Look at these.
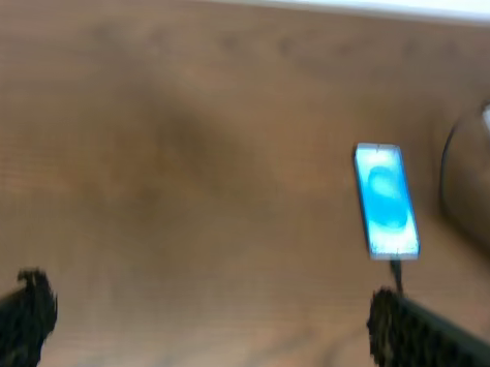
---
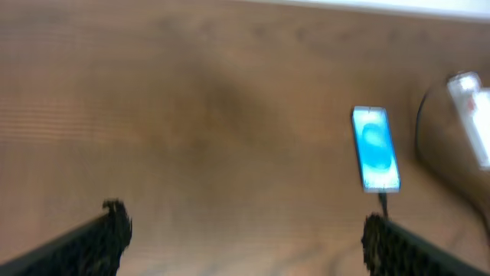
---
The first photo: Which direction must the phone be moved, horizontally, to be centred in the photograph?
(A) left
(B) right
A

